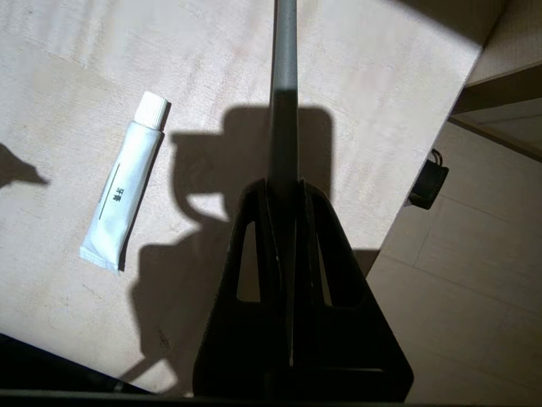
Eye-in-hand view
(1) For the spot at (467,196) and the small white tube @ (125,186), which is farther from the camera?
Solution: the spot at (467,196)
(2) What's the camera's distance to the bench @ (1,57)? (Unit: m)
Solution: ~0.135m
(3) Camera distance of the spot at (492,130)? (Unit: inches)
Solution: ~34.9in
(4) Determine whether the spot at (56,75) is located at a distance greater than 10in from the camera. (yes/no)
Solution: no
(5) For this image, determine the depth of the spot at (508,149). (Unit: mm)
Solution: ~944mm
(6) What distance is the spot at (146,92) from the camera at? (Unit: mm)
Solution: ~137mm
